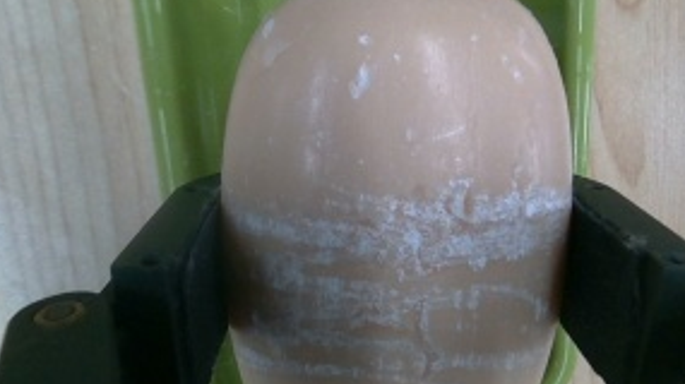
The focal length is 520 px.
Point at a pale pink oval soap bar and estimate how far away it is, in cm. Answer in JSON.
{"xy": [397, 171], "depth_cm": 6.4}
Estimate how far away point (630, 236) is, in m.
0.070
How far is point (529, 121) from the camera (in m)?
0.067
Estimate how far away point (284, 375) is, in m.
0.074
